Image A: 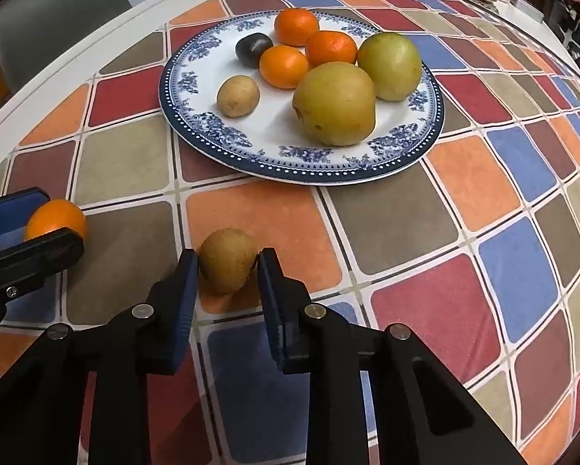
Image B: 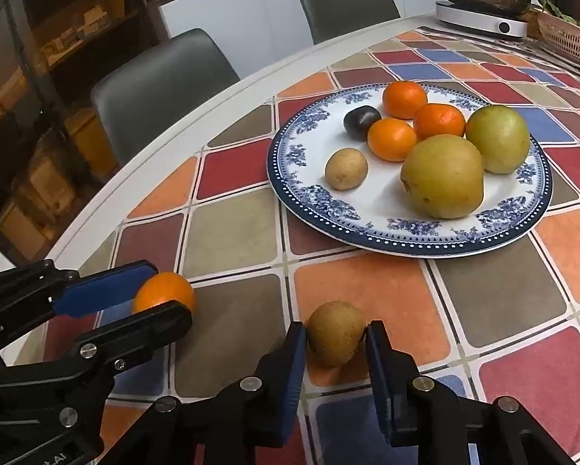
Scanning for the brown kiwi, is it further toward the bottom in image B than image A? Yes.
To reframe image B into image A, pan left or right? Right.
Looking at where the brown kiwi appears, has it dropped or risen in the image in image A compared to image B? Risen.
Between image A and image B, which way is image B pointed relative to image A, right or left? Left.
